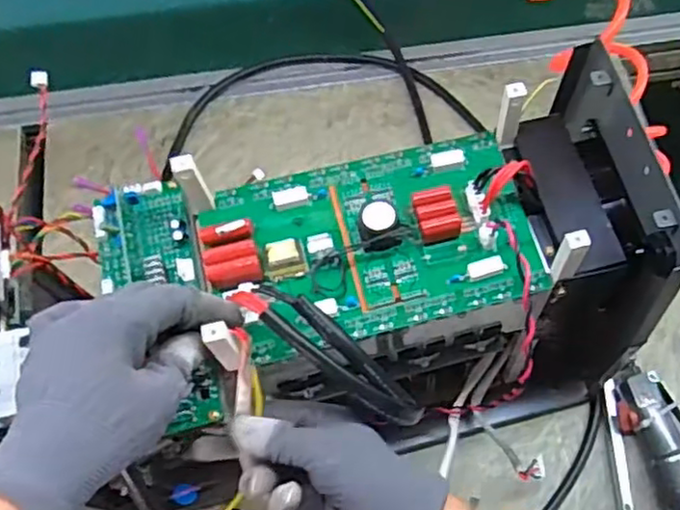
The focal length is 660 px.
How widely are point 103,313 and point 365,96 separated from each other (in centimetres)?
53.5

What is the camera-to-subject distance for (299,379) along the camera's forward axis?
500 millimetres

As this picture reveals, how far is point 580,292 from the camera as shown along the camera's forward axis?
535mm

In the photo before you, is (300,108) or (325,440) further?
(300,108)

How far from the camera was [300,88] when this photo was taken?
0.843 metres

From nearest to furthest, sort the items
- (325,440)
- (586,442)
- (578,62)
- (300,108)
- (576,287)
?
(325,440) → (578,62) → (576,287) → (586,442) → (300,108)

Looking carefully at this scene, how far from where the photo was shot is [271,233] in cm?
46.7

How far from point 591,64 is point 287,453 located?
335 millimetres

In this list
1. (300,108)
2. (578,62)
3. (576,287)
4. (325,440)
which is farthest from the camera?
(300,108)

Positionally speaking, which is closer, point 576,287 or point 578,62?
point 578,62

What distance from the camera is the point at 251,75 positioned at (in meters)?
0.853

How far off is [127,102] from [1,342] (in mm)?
490

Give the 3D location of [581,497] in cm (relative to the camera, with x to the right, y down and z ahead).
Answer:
(23.1, 23.1, 58.6)

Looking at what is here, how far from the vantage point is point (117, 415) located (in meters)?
0.331

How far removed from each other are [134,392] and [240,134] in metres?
0.522

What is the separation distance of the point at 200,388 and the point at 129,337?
8.5 cm

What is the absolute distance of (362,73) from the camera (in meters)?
0.850

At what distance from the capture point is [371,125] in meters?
0.808

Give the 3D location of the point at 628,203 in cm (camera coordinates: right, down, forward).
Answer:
(20.3, -3.5, 44.2)

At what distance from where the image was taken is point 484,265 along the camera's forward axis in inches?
16.74

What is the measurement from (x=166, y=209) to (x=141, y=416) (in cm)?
18.8

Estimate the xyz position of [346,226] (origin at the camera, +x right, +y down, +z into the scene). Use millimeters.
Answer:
(7, -18, 457)

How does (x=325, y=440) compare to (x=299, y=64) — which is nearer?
(x=325, y=440)
